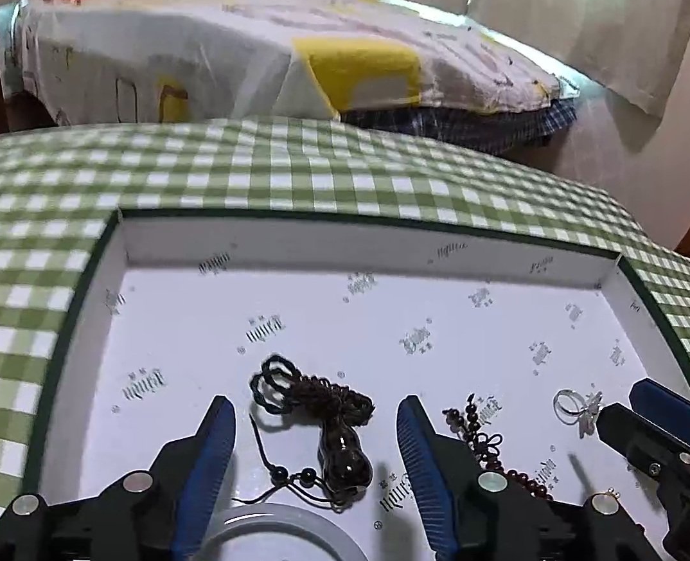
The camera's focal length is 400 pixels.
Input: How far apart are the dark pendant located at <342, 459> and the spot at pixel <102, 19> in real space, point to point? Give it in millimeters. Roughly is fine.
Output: 897
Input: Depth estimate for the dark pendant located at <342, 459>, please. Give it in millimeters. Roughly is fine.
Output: 127
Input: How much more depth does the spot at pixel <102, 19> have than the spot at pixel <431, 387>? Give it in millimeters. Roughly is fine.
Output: 397
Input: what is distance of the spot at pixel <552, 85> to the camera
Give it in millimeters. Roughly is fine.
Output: 1115
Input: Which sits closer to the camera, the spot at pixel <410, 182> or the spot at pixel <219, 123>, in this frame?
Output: spot at pixel <410, 182>
